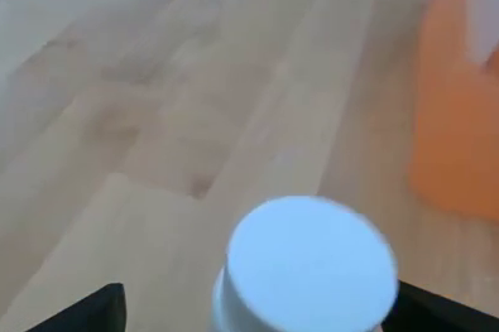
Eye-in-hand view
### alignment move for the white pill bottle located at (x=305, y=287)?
9 millimetres right; 15 millimetres up

